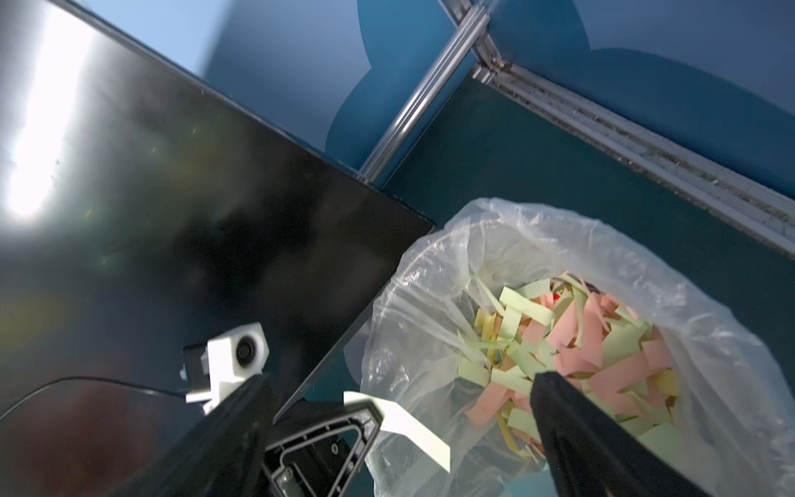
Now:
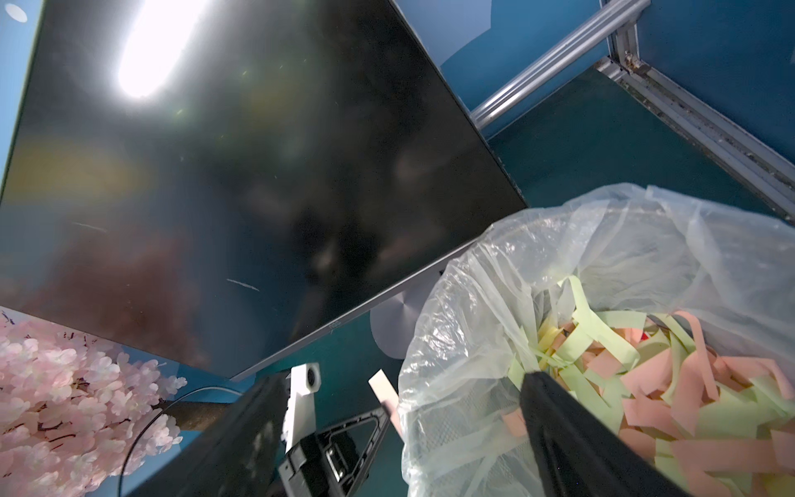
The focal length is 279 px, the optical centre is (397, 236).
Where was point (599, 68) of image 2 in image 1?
[473, 75]
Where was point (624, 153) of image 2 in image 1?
[509, 142]
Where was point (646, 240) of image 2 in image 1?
[508, 237]
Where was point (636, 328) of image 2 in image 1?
[547, 293]
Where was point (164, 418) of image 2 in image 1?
out of view
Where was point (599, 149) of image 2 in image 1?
[490, 144]
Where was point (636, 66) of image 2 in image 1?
[501, 65]
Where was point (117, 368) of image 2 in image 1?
out of view
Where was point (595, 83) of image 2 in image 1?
[473, 88]
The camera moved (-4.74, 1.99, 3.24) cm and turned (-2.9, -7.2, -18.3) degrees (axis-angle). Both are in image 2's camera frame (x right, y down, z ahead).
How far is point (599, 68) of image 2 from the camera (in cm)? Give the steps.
Same point in image 1: (473, 75)
Lens distortion: small, but non-square pixels can throw off triangulation
Depth ≈ 51.9 cm
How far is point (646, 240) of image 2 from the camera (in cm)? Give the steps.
Same point in image 1: (508, 237)
Lens distortion: small
Without the rotation = (508, 237) rotated by (2.9, 7.2, 18.3) degrees = (546, 265)
Shift in x = 546 - 646 = -100 px
Pixels from centre = 546 - 397 = 149 px
Depth = (focal length * move right - pixels from centre * move ahead) / shift = (279 * (-4.74) - 149 * 3.24) / (-100) = (-1322.46 - 482.76) / (-100) = -1805.22 / (-100) = 18.1 cm
